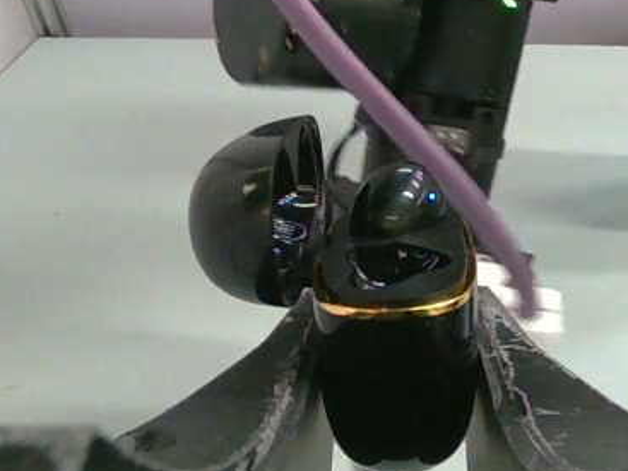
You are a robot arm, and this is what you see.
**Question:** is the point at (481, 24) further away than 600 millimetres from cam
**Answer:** No.

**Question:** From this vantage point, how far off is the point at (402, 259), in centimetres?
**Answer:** Around 10.4 centimetres.

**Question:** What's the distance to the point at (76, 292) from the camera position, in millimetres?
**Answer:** Around 572 millimetres.

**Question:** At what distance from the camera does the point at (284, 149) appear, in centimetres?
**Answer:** Around 11.1 centimetres.

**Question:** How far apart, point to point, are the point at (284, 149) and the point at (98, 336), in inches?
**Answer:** Around 18.0 inches.

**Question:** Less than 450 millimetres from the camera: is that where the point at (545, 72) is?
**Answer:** No.

